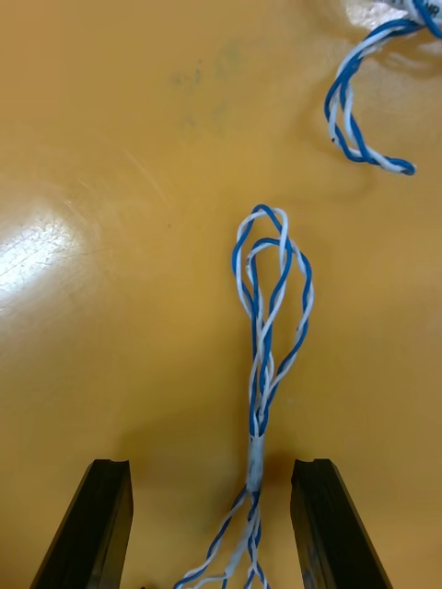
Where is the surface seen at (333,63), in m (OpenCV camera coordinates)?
(0.026, -0.049, 0.077)

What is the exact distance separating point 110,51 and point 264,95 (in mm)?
34

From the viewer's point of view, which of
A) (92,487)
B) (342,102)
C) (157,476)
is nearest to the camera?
(342,102)

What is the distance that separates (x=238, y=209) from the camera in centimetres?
8.6

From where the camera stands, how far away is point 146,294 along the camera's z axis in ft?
0.304

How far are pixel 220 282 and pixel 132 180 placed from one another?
0.032 meters

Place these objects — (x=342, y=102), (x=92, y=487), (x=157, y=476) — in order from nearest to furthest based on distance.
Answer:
(x=342, y=102), (x=92, y=487), (x=157, y=476)

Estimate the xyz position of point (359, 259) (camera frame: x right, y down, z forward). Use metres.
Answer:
(0.036, -0.009, 0.090)

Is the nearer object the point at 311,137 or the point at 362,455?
the point at 311,137

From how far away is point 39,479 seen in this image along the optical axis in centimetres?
11.0

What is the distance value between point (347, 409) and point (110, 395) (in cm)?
6.7

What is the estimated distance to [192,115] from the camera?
8.1cm

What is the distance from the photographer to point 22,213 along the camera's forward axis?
3.43 inches

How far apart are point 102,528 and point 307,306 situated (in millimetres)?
70

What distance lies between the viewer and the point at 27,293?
0.093 meters

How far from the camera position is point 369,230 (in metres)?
0.088

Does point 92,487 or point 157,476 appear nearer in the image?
point 92,487

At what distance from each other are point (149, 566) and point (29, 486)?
0.049m

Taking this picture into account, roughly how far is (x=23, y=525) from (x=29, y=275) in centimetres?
8.4

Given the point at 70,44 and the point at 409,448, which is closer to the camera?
the point at 70,44

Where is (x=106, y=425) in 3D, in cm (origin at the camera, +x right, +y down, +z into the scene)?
(-3.1, 3.8, 10.4)

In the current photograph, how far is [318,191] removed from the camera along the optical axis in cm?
8.5

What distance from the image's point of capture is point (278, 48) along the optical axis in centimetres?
7.6
